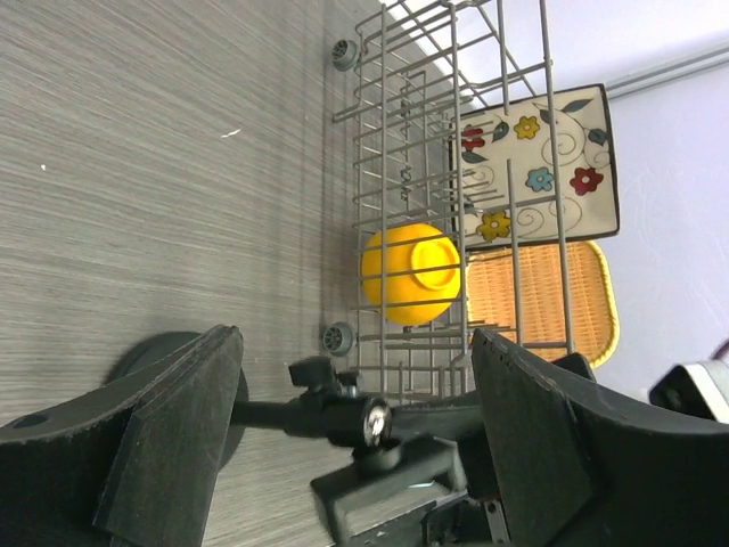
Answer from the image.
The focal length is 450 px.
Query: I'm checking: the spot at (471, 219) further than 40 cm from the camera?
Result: Yes
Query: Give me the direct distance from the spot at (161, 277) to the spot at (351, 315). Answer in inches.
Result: 8.8 in
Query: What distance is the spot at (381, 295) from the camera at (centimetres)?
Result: 44.3 cm
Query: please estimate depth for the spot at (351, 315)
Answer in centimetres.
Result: 50.2 cm
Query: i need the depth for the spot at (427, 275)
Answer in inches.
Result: 16.9 in
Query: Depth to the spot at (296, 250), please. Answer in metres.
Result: 0.448 m
